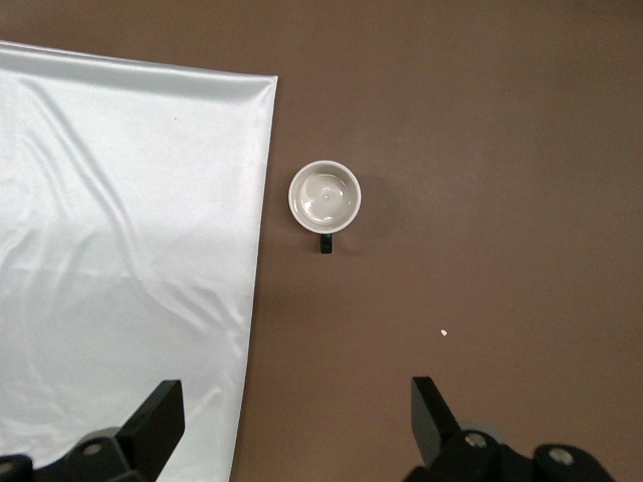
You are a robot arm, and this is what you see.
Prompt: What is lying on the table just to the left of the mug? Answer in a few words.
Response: a shiny cloth

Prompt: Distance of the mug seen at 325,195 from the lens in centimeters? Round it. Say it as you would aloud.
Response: Fifty-nine centimetres.

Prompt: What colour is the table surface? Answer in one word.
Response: brown

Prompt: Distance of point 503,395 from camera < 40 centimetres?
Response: No.

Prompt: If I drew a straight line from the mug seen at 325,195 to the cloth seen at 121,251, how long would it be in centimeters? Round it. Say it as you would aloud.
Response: Thirty-three centimetres.

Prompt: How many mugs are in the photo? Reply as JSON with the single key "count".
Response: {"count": 1}

